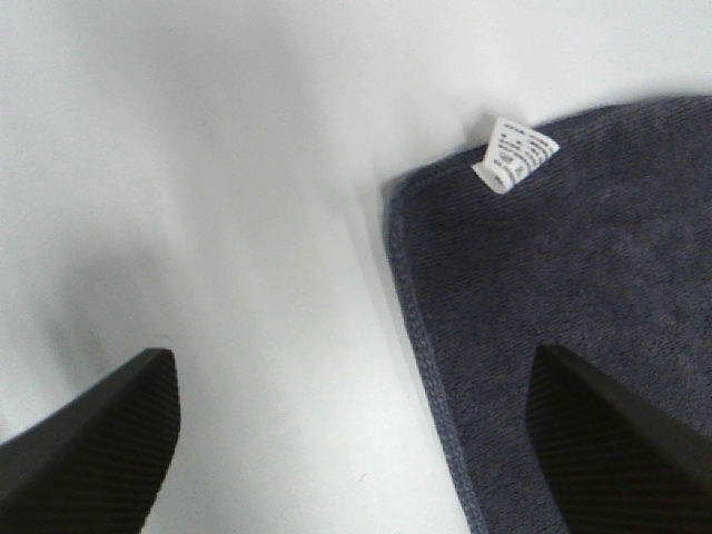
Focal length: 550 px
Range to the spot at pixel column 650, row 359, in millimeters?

The camera is 210 millimeters from the spot at pixel column 650, row 359.

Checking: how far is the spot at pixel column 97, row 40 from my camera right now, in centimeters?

The spot at pixel column 97, row 40 sits about 15.6 centimeters away.

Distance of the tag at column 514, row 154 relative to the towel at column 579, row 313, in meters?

0.066 meters or so.

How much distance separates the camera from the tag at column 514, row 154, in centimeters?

Around 17.7 centimeters.

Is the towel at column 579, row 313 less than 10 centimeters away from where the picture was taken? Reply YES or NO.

NO.

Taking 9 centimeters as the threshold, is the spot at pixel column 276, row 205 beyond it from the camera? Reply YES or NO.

YES.

